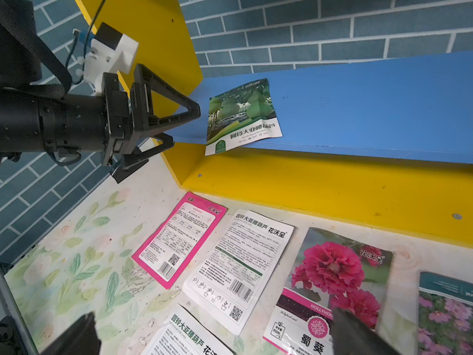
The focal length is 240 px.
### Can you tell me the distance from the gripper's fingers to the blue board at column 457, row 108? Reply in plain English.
The distance from the fingertips to the blue board at column 457, row 108 is 359mm.

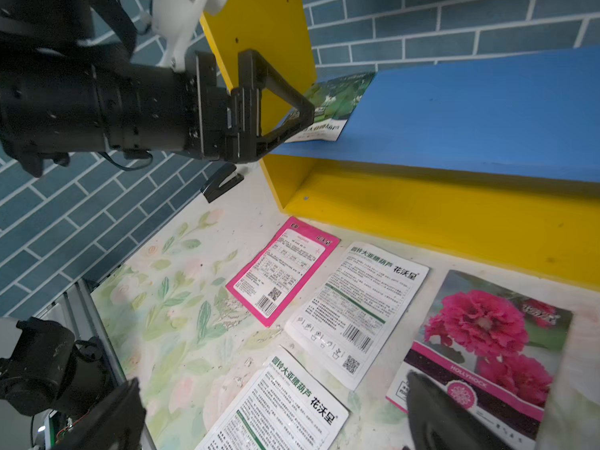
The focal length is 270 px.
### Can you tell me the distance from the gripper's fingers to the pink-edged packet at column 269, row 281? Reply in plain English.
The distance from the fingertips to the pink-edged packet at column 269, row 281 is 340mm.

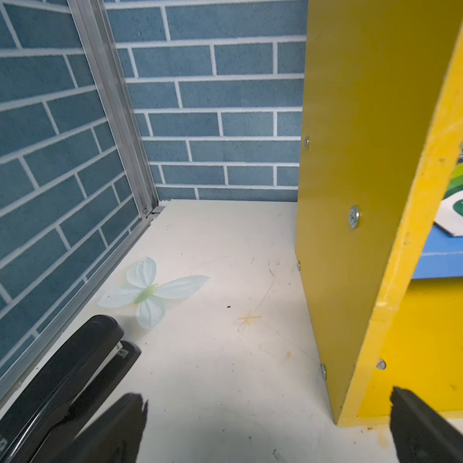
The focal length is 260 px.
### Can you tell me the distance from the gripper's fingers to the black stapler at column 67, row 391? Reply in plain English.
The distance from the fingertips to the black stapler at column 67, row 391 is 162mm.

